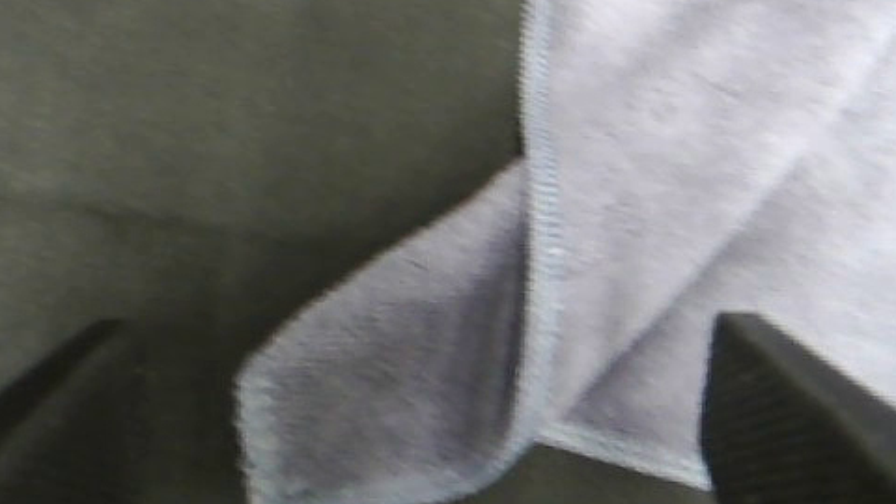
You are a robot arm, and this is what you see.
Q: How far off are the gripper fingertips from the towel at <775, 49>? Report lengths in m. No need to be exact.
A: 0.12 metres
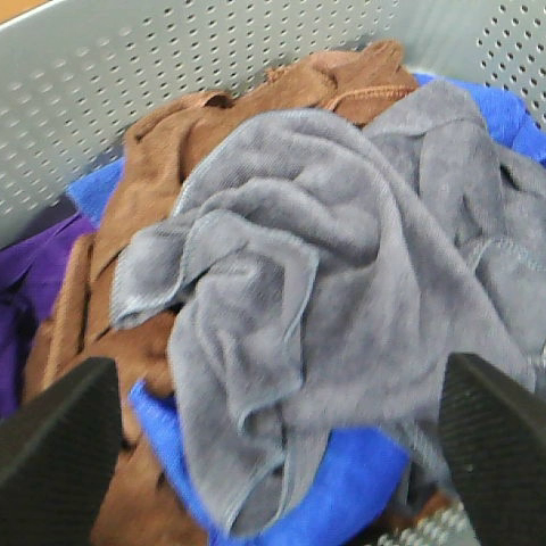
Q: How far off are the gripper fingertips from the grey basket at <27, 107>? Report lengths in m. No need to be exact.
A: 0.19 metres
